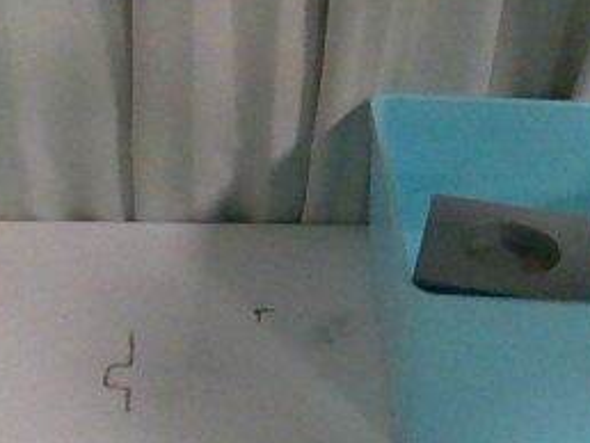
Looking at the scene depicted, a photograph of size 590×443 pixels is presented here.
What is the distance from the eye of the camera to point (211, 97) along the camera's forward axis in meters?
0.594

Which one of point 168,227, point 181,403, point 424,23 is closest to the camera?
point 181,403

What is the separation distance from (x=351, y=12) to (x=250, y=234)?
172 mm

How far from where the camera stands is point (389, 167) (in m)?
0.519

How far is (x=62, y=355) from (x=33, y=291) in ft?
0.232

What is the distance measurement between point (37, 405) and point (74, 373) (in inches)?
1.28

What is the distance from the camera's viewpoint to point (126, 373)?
510mm

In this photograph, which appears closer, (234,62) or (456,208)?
(456,208)

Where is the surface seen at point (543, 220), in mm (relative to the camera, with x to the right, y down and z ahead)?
(133, 0, 514)

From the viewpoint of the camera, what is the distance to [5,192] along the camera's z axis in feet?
2.055

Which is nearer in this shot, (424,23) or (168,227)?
(424,23)

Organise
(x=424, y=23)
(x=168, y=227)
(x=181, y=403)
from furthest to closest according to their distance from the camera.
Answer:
(x=168, y=227) → (x=424, y=23) → (x=181, y=403)

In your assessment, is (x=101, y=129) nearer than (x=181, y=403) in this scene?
No

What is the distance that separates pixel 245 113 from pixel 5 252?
0.188 metres

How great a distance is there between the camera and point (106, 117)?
23.76 inches

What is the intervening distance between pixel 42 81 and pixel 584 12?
1.141 ft

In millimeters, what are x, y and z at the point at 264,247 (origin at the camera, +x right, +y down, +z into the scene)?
(-23, 18, 633)

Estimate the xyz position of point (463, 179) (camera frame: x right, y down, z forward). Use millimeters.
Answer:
(112, -28, 636)

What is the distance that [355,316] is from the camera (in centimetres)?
57.0

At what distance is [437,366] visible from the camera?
1.429 ft

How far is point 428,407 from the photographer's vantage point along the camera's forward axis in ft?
1.482

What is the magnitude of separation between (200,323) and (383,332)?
111 millimetres

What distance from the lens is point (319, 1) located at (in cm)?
57.2
